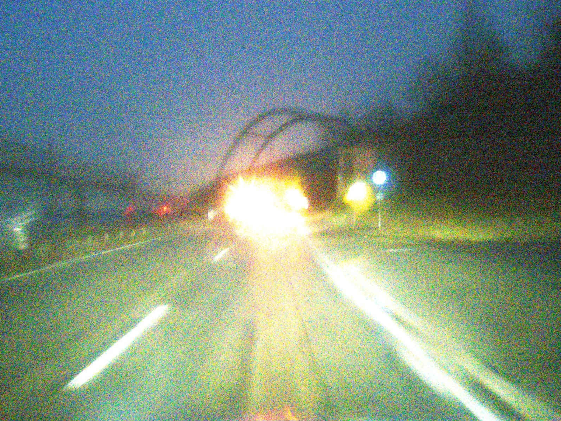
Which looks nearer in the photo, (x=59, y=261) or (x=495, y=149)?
(x=59, y=261)

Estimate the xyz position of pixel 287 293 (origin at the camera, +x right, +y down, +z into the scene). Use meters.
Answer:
(0.14, 1.51, 10.72)

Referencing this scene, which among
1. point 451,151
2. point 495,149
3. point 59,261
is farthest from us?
point 451,151

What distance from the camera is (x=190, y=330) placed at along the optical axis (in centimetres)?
760

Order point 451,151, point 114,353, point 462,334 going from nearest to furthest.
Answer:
point 114,353, point 462,334, point 451,151

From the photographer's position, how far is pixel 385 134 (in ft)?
91.7

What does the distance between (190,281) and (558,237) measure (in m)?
11.6

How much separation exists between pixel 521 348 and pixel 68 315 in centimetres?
633

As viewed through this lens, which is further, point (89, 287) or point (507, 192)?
point (507, 192)

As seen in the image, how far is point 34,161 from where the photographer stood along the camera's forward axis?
58.2 m

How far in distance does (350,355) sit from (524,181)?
2049 cm

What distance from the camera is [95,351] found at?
6409 millimetres

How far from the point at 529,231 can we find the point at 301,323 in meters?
13.2

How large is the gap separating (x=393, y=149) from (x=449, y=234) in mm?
7100

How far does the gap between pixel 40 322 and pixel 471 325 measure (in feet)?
19.4

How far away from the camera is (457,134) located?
3491 centimetres

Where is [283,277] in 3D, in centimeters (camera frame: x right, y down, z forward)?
(8, 149, 1318)

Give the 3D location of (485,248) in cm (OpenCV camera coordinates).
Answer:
(705, 126, 1952)

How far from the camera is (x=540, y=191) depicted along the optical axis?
2189 centimetres

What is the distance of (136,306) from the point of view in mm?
9360

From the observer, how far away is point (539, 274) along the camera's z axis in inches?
425

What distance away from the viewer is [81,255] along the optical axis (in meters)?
17.6

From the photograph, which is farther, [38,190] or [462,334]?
[38,190]
